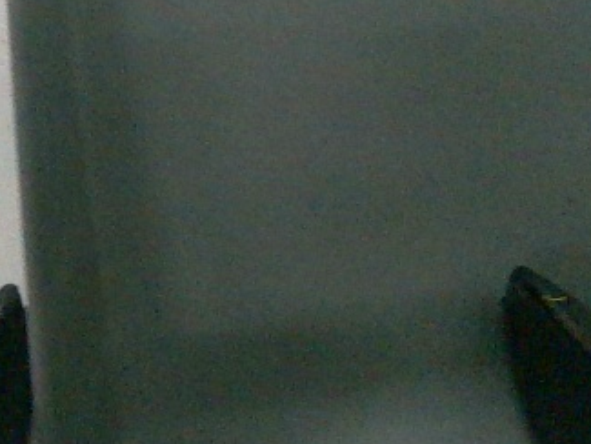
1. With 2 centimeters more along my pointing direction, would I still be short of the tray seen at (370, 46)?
yes
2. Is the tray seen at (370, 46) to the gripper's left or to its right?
right
